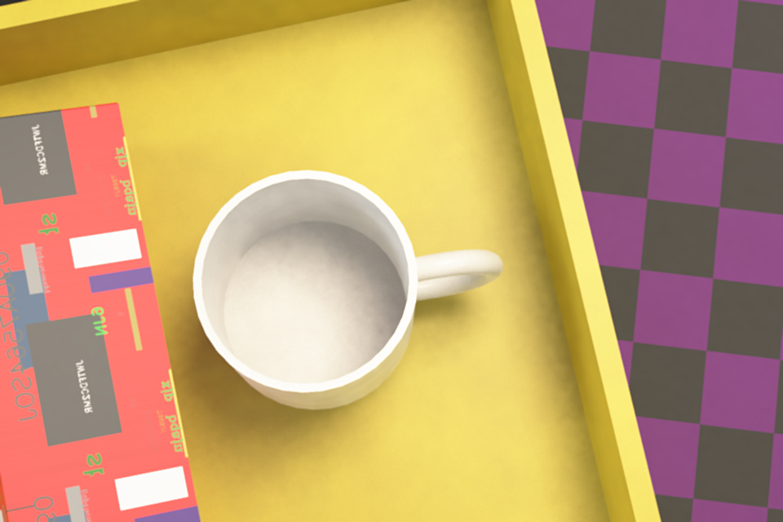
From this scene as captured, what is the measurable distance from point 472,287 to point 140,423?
150 millimetres

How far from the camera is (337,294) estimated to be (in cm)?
70.2

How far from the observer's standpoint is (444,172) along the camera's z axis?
0.71 m

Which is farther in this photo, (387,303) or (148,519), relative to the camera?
(387,303)

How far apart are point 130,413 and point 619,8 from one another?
0.949ft

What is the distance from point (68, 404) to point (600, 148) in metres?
0.26

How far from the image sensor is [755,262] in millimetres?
711

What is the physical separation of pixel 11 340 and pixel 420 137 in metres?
0.21

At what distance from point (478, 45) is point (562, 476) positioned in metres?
0.20

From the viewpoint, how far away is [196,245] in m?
0.71

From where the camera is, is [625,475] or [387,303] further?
[387,303]

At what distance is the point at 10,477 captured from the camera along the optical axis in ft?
1.99

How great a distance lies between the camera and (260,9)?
69.6 centimetres

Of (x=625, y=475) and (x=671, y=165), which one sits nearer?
(x=625, y=475)

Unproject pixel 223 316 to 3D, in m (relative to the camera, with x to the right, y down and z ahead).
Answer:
(-0.073, 0.024, 0.697)

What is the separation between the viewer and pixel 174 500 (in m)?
0.62

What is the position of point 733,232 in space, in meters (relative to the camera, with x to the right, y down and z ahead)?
(0.152, -0.013, 0.714)

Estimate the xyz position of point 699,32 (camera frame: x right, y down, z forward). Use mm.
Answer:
(140, -104, 729)

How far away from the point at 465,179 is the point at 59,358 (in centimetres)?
20.0

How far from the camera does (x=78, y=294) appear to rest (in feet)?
2.07

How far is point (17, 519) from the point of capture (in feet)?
1.99
